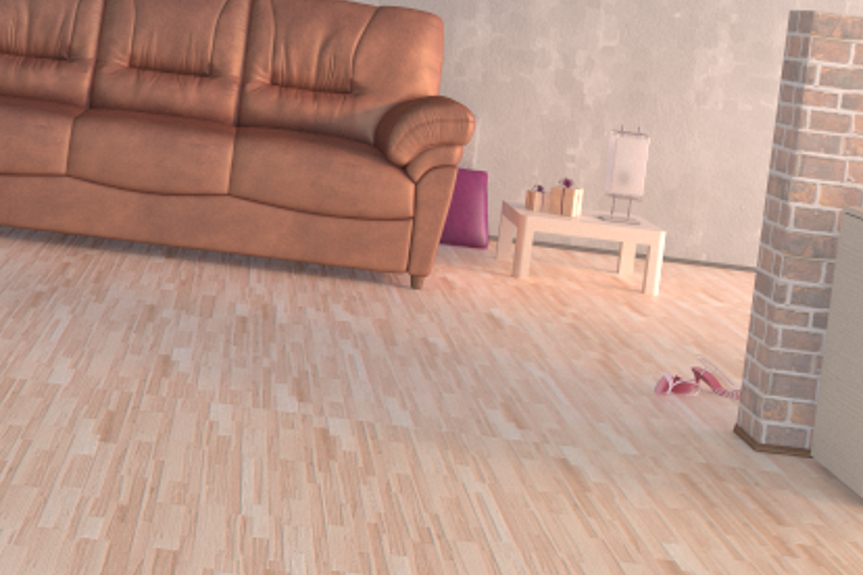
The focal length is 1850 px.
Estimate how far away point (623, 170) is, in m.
7.075
